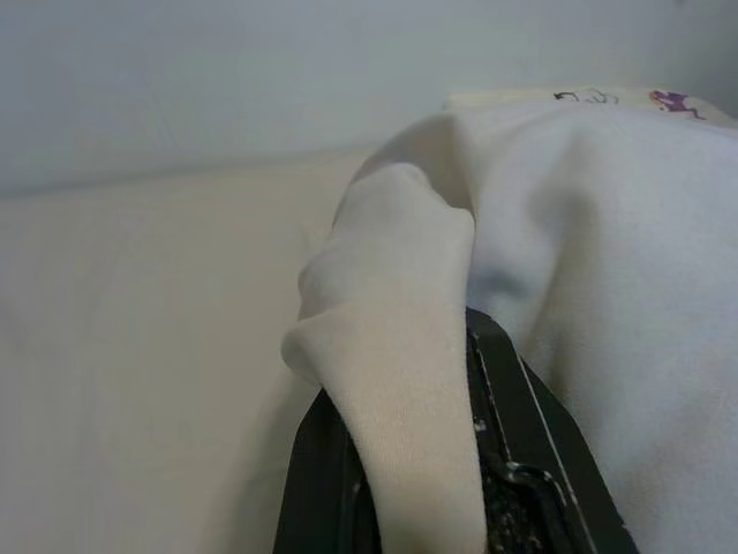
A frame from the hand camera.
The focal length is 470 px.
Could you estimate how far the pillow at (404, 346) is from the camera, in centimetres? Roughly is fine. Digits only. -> 7
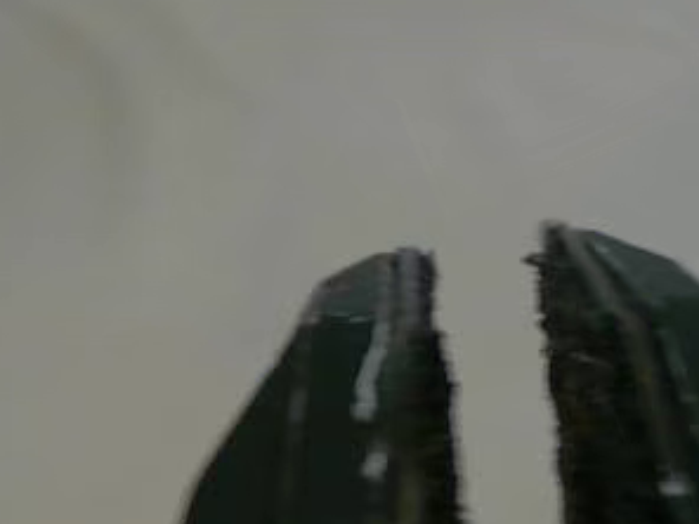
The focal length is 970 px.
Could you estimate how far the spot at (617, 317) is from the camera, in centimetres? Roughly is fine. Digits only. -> 8
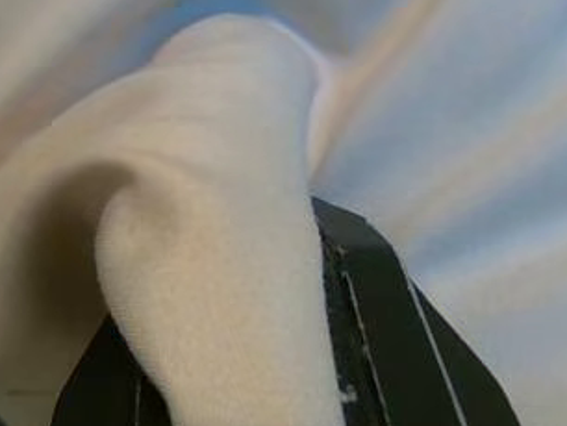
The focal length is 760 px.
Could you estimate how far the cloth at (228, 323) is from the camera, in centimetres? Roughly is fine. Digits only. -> 6
